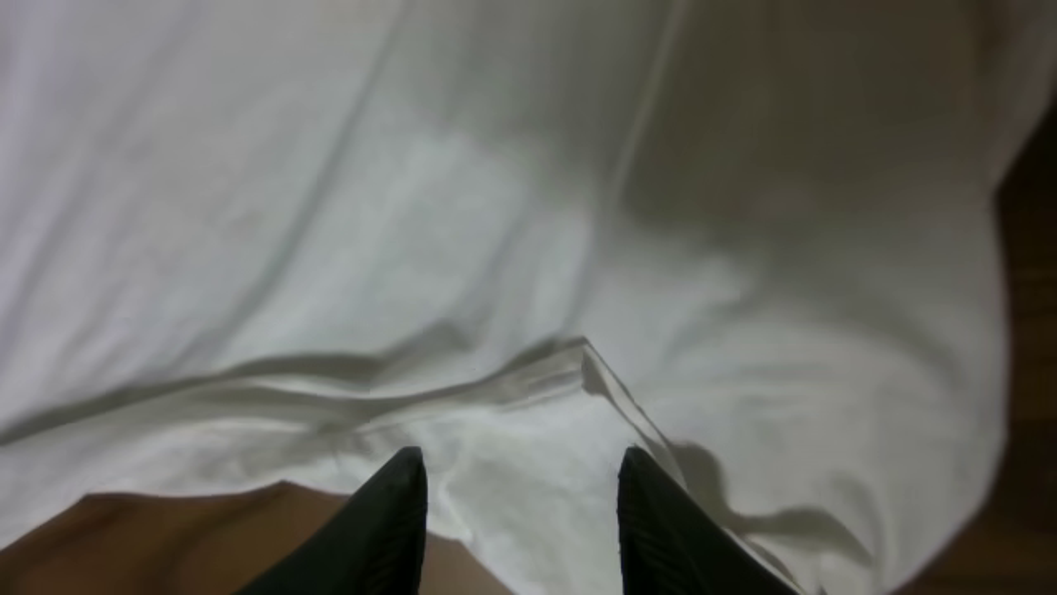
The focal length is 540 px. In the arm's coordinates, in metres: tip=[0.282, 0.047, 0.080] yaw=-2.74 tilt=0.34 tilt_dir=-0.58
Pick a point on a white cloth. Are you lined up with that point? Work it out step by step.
White cloth: at (420, 187)
Where the gripper would land: (575, 361)
Error right in the picture ≈ -0.054 m
Error up in the picture ≈ 0.058 m
Picture right, in the arm's axes = (cos(yaw), sin(yaw)) = (cos(-2.74), sin(-2.74)) = (-0.920, -0.391)
Picture up, in the arm's axes = (-sin(yaw), cos(yaw)) = (0.391, -0.920)
Move = error right × picture right + error up × picture up = -0.054 × (-0.920, -0.391) + 0.058 × (0.391, -0.920) = (0.072, -0.032) m
Target = tip + move = (0.282, 0.047) + (0.072, -0.032) = (0.354, 0.015) m
Length of the move = √(0.072² + (-0.032)²) = 0.079 m
Lined up (within 0.02 m)? 0.079 ≥ 0.02, so no
